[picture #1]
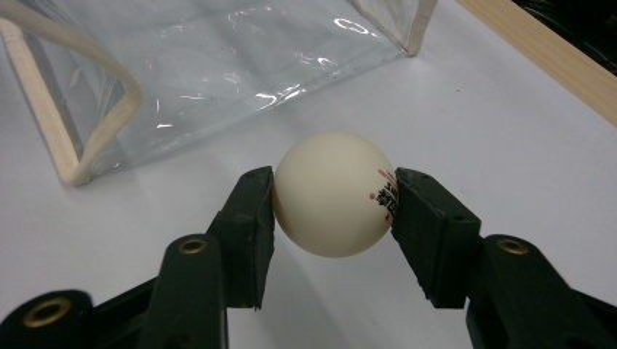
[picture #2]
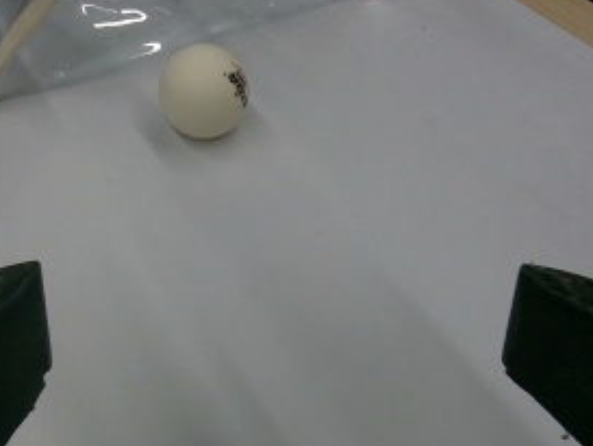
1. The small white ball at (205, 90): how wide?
0.04 m
